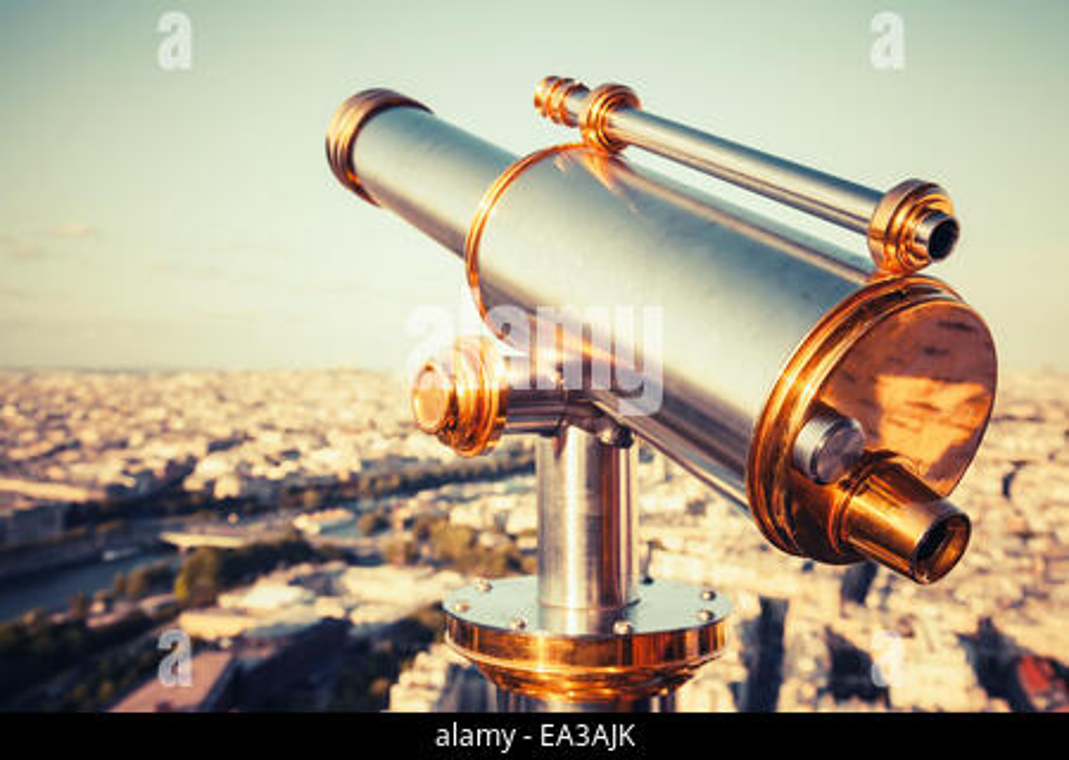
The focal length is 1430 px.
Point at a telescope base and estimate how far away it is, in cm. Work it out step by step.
Position in the image: (585, 642)
Edge pixels: (447, 637), (723, 644)
Span in pixels = √((723 - 447)² + (644 - 637)²) = 276 px
Actual span ≈ 18.6 cm
Depth = focal length · actual span / span in pixels = 1430 · 18.6 / 276 = 96.4 cm
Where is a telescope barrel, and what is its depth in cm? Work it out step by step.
Position in the image: (699, 333)
Edge pixels: (329, 134), (960, 476)
Span in pixels = √((960 - 329)² + (476 - 134)²) = 718 px
Actual span ≈ 45.1 cm
Depth = focal length · actual span / span in pixels = 1430 · 45.1 / 718 = 89.8 cm
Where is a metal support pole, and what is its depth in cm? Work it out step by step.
Position in the image: (585, 533)
Edge pixels: (583, 431), (587, 632)
Span in pixels = √((587 - 583)² + (632 - 431)²) = 201 px
Actual span ≈ 14.3 cm
Depth = focal length · actual span / span in pixels = 1430 · 14.3 / 201 = 101.7 cm
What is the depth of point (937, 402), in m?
0.871
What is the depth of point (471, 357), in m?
1.002
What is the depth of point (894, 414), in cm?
85.8
